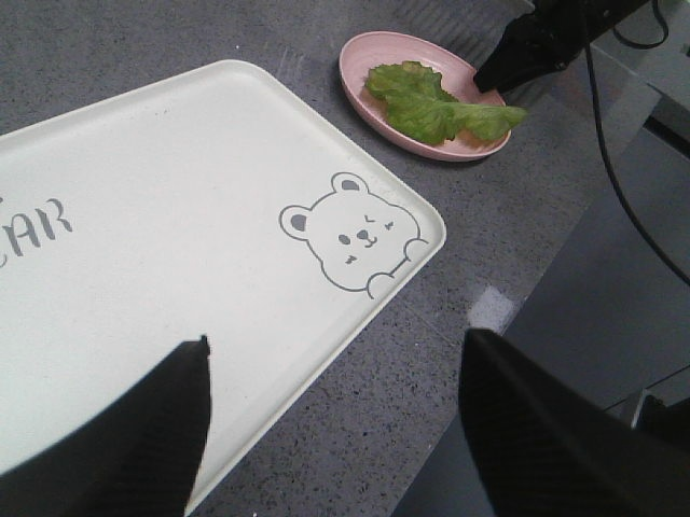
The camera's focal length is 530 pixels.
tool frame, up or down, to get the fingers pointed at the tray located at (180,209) To aim directly at the tray located at (180,209), the end effector must shift, in its own frame, down.
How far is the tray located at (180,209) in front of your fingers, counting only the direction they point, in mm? The remaining forward travel before the fingers are even with the tray located at (180,209) is 270 millimeters.
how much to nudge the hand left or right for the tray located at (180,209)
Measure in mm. Taken left-right from the claw, the tray located at (180,209) is located 106 millimeters to the left.
